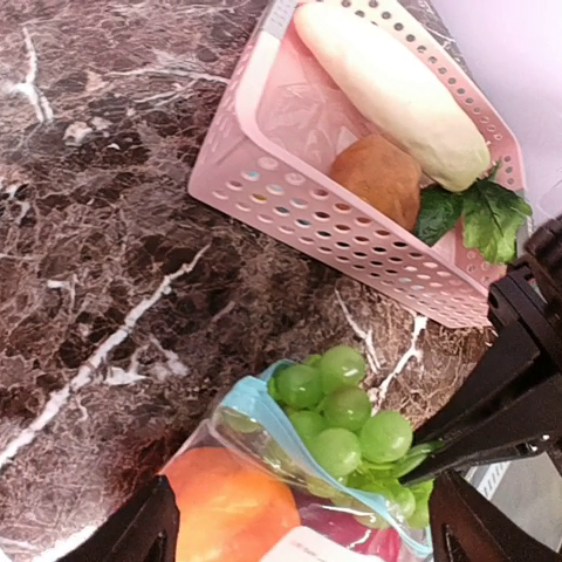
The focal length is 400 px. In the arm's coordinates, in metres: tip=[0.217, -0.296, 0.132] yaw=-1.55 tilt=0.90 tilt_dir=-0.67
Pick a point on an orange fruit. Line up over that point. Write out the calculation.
Orange fruit: pixel (239, 509)
Where the gripper would land: (192, 451)
Offset right in the picture ≈ 0.012 m
Offset up in the picture ≈ -0.021 m
Picture right, in the arm's axes = (cos(yaw), sin(yaw)) = (cos(-1.55), sin(-1.55)) = (0.021, -1.000)
Picture up, in the arm's axes = (-sin(yaw), cos(yaw)) = (1.000, 0.021)
Move = offset right × picture right + offset up × picture up = 0.012 × (0.021, -1.000) + (-0.021) × (1.000, 0.021) = (-0.021, -0.012) m
New position = tip + move = (0.217, -0.296) + (-0.021, -0.012) = (0.196, -0.308) m
Distance to move = √((-0.021)² + (-0.012)²) = 0.024 m
Lined up to begin with (within 0.02 m)? 0.024 ≥ 0.02, so no
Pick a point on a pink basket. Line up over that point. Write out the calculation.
Pink basket: pixel (283, 123)
Where the gripper would land: (192, 451)
Offset right in the picture ≈ 0.074 m
Offset up in the picture ≈ 0.201 m
Picture right, in the arm's axes = (cos(yaw), sin(yaw)) = (cos(-1.55), sin(-1.55)) = (0.021, -1.000)
Picture up, in the arm's axes = (-sin(yaw), cos(yaw)) = (1.000, 0.021)
Move = offset right × picture right + offset up × picture up = 0.074 × (0.021, -1.000) + 0.201 × (1.000, 0.021) = (0.203, -0.070) m
New position = tip + move = (0.217, -0.296) + (0.203, -0.070) = (0.420, -0.366) m
Distance to move = √(0.203² + (-0.070)²) = 0.215 m
Lined up to begin with (within 0.02 m)? 0.215 ≥ 0.02, so no
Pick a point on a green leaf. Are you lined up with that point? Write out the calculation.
Green leaf: pixel (494, 211)
Where the gripper would land: (192, 451)
Offset right in the picture ≈ 0.261 m
Offset up in the picture ≈ 0.165 m
Picture right, in the arm's axes = (cos(yaw), sin(yaw)) = (cos(-1.55), sin(-1.55)) = (0.021, -1.000)
Picture up, in the arm's axes = (-sin(yaw), cos(yaw)) = (1.000, 0.021)
Move = offset right × picture right + offset up × picture up = 0.261 × (0.021, -1.000) + 0.165 × (1.000, 0.021) = (0.170, -0.258) m
New position = tip + move = (0.217, -0.296) + (0.170, -0.258) = (0.387, -0.554) m
Distance to move = √(0.170² + (-0.258)²) = 0.309 m
Lined up (within 0.02 m)? 0.309 ≥ 0.02, so no
